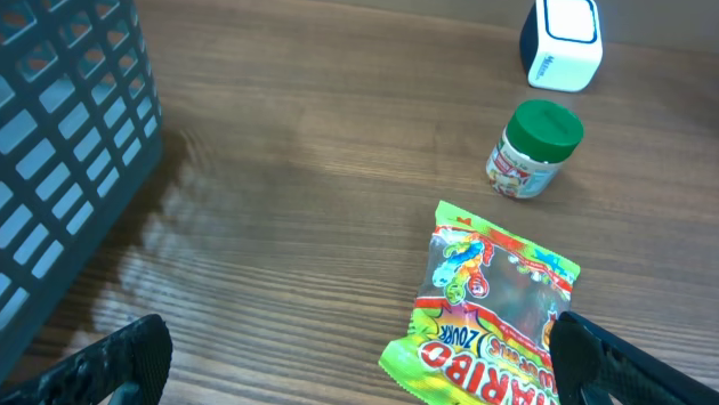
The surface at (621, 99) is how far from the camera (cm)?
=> 52.6 cm
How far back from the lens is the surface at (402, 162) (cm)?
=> 41.4 cm
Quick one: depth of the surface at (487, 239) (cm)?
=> 32.3 cm
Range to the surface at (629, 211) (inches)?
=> 15.8 in
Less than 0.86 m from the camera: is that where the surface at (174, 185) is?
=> yes
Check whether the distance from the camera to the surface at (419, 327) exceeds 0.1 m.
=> yes
